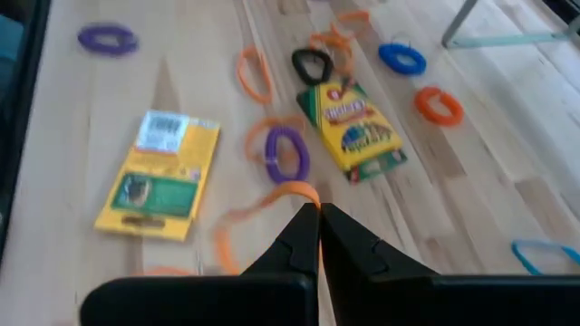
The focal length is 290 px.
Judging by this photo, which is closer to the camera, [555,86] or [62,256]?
[62,256]

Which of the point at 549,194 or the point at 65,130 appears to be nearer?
the point at 65,130

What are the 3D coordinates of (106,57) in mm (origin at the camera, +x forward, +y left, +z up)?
(317, 208, 114)

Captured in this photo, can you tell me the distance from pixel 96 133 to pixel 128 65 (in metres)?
0.090

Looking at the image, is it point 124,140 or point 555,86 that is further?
point 555,86

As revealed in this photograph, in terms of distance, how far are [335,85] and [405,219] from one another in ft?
0.517

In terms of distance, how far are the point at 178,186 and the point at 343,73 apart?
0.734 ft

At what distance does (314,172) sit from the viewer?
0.912 feet

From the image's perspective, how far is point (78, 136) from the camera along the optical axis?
0.268 m

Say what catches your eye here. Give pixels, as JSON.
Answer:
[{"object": "orange rubber band", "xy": [261, 205]}]

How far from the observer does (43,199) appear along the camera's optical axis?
0.236 m

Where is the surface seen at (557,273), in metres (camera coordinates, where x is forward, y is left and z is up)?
(0.255, -0.230, -0.098)

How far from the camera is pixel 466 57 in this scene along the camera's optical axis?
0.390m

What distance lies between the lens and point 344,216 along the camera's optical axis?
0.298 feet

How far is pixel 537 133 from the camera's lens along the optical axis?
1.102 feet

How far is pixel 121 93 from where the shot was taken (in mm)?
297

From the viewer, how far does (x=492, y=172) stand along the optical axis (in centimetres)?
30.2

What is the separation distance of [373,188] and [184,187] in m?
0.170
